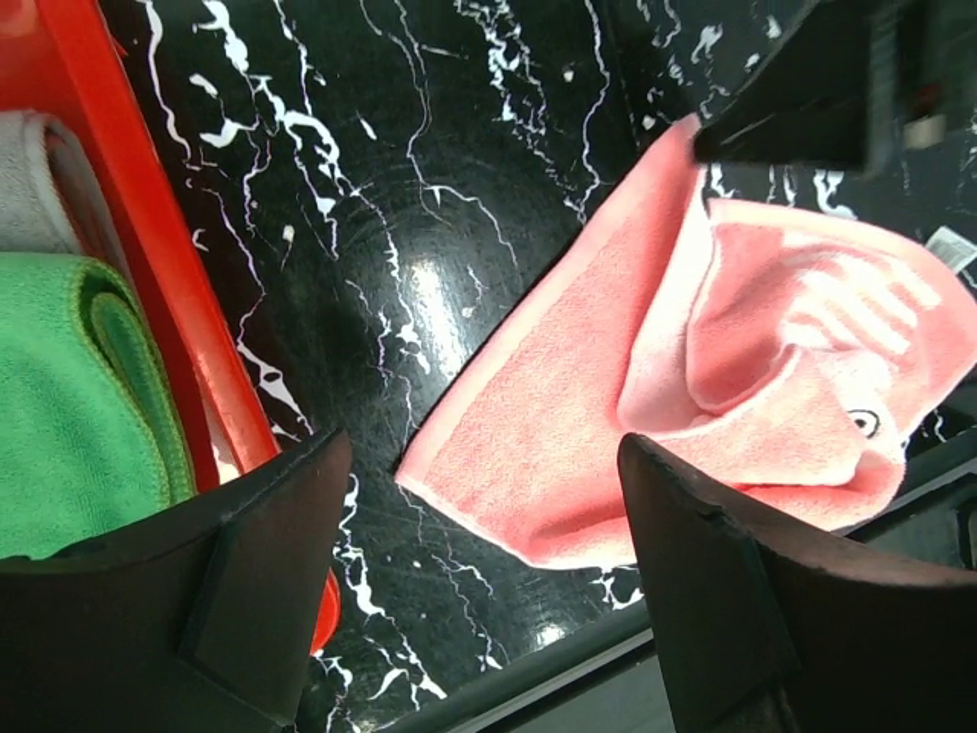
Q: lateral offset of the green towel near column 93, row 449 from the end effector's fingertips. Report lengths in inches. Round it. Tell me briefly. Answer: Roughly 6 inches left.
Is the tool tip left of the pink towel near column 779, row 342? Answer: Yep
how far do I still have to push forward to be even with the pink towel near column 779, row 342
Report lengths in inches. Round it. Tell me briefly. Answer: 5 inches ahead.
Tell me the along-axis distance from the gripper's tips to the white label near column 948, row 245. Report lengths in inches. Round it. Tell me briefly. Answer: Approximately 9 inches.
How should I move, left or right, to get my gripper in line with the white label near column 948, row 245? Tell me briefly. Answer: Hmm, right.
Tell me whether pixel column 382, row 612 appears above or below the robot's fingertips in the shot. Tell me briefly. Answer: Pixel column 382, row 612 appears below the robot's fingertips in the shot.
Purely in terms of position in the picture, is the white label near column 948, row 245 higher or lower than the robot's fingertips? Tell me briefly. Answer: In the picture, the white label near column 948, row 245 appears higher than the robot's fingertips.
